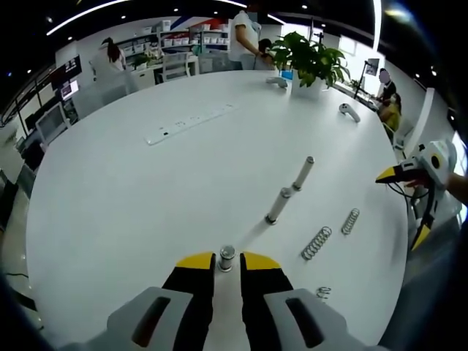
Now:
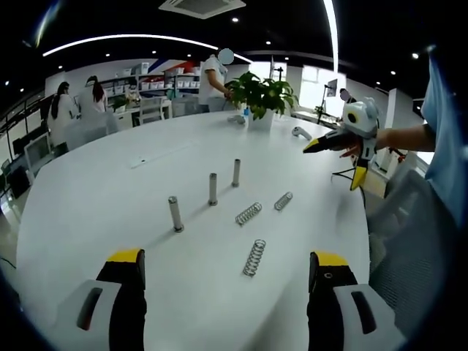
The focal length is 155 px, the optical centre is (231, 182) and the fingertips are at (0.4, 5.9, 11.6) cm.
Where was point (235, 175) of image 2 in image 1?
[300, 176]
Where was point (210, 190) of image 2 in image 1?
[271, 208]
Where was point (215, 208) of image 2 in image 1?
[274, 227]
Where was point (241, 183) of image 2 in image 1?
[302, 184]
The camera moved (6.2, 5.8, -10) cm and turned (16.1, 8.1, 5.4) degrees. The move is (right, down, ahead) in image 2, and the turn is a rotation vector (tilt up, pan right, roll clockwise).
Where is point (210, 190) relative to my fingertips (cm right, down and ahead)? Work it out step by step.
In image 1: (271, 208)
Lens distortion: small
Without the rotation = (271, 208) rotated by (-16.1, -8.1, -5.4) degrees = (255, 252)
Parallax in y = 252 - 190 = 62 px
Pixels from centre = 252 - 182 = 70 px
Depth = (focal length * move down - pixels from centre * move ahead) / parallax = (155 * 5.8 - 70 * (-10)) / 62 = (899 - (-700)) / 62 = 1599 / 62 = 25.8 cm
Right of the camera = (x - centre x) * depth / focal length = (210 - 231) * 25.8 / 155 = -3.5 cm
Down from the camera = (y - centre y) * depth / focal length = (190 - 182) * 25.8 / 155 = 1.3 cm
Offset = (right, down, depth) - fingertips = (-3.5, 1.3, 25.8) - (0.4, 5.9, 11.6) = (-3.9, -4.6, 14.2) cm
Is that point where the fingertips would close? no
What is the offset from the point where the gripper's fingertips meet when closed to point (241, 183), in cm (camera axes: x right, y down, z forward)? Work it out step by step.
In image 1: (302, 184)
Lens distortion: too large to triangulate
Depth by eye ~ 33.6 cm
Right of the camera ~ 2.3 cm
Down from the camera ~ 0.4 cm
Offset = (right, down, depth) - fingertips = (2.3, 0.4, 33.6) - (0.4, 5.9, 11.6) = (1.9, -5.5, 22.0) cm
Is that point where the fingertips would close? no
